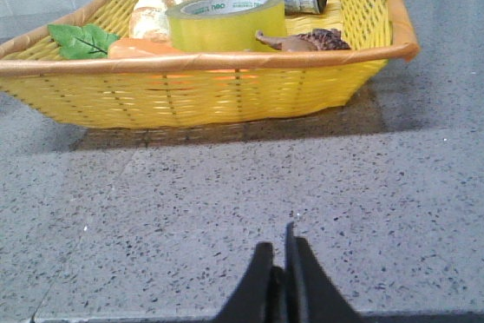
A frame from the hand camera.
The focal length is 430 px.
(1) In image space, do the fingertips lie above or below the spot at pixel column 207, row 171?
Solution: The fingertips appear below the spot at pixel column 207, row 171 in the picture.
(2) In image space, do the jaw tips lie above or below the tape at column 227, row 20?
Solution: In the image, the jaw tips are below the tape at column 227, row 20.
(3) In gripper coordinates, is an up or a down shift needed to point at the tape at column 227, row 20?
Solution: The gripper should go up.
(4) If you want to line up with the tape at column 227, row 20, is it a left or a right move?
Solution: From what I can see, left.
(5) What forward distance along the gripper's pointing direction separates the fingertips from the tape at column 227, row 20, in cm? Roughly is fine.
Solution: Something like 28 cm.
